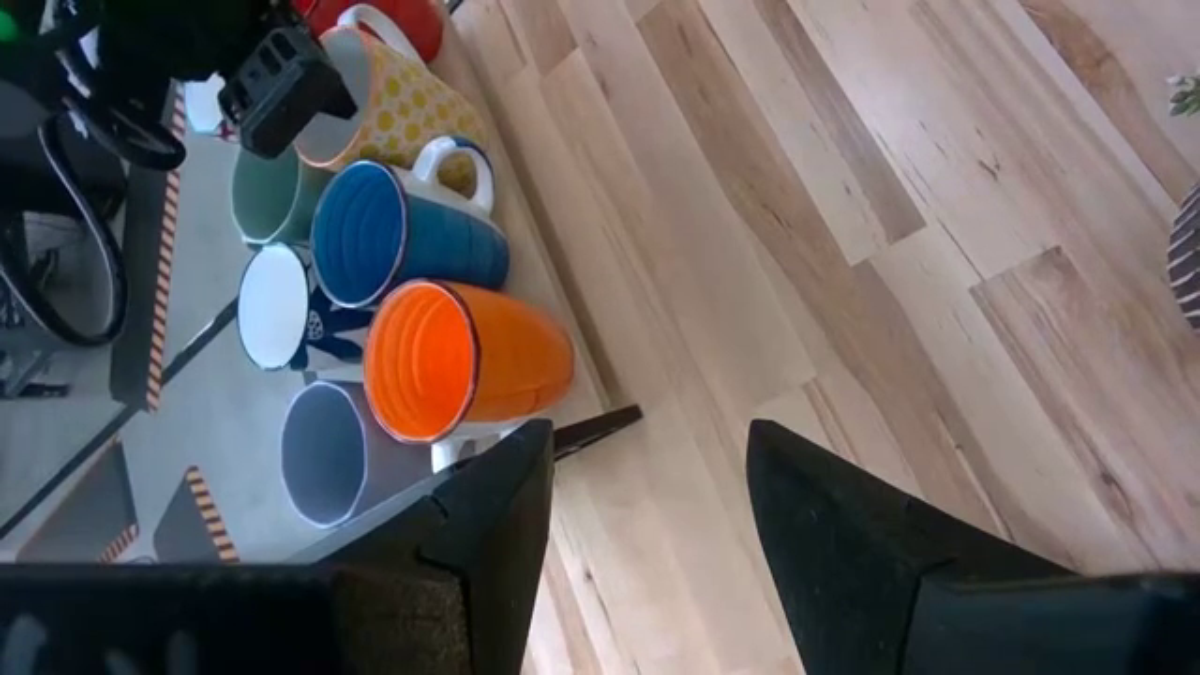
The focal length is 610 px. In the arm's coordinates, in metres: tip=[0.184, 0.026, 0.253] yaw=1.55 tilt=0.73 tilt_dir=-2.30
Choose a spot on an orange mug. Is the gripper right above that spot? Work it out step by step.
Orange mug: at (469, 362)
Where the gripper would land: (899, 417)
Gap right in the picture ≈ -0.168 m
Gap up in the picture ≈ 0.030 m
Picture right, in the arm's axes = (cos(yaw), sin(yaw)) = (cos(1.55), sin(1.55)) = (0.021, 1.000)
Picture up, in the arm's axes = (-sin(yaw), cos(yaw)) = (-1.000, 0.021)
Move = gap right × picture right + gap up × picture up = -0.168 × (0.021, 1.000) + 0.030 × (-1.000, 0.021) = (-0.034, -0.167) m
Target = tip + move = (0.184, 0.026) + (-0.034, -0.167) = (0.150, -0.141) m
Length of the move = √((-0.034)² + (-0.167)²) = 0.170 m
Lined up (within 0.02 m)? 0.170 ≥ 0.02, so no
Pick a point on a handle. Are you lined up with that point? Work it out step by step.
Handle: at (447, 147)
Where the gripper would land: (899, 417)
Gap right in the picture ≈ -0.209 m
Gap up in the picture ≈ 0.157 m
Picture right, in the arm's axes = (cos(yaw), sin(yaw)) = (cos(1.55), sin(1.55)) = (0.021, 1.000)
Picture up, in the arm's axes = (-sin(yaw), cos(yaw)) = (-1.000, 0.021)
Move = gap right × picture right + gap up × picture up = -0.209 × (0.021, 1.000) + 0.157 × (-1.000, 0.021) = (-0.161, -0.206) m
Target = tip + move = (0.184, 0.026) + (-0.161, -0.206) = (0.023, -0.180) m
Length of the move = √((-0.161)² + (-0.206)²) = 0.261 m
Lined up (within 0.02 m)? 0.261 ≥ 0.02, so no
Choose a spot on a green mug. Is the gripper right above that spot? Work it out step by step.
Green mug: at (276, 186)
Where the gripper would land: (899, 417)
Gap right in the picture ≈ -0.371 m
Gap up in the picture ≈ 0.164 m
Picture right, in the arm's axes = (cos(yaw), sin(yaw)) = (cos(1.55), sin(1.55)) = (0.021, 1.000)
Picture up, in the arm's axes = (-sin(yaw), cos(yaw)) = (-1.000, 0.021)
Move = gap right × picture right + gap up × picture up = -0.371 × (0.021, 1.000) + 0.164 × (-1.000, 0.021) = (-0.172, -0.368) m
Target = tip + move = (0.184, 0.026) + (-0.172, -0.368) = (0.012, -0.342) m
Length of the move = √((-0.172)² + (-0.368)²) = 0.406 m
Lined up (within 0.02 m)? 0.406 ≥ 0.02, so no
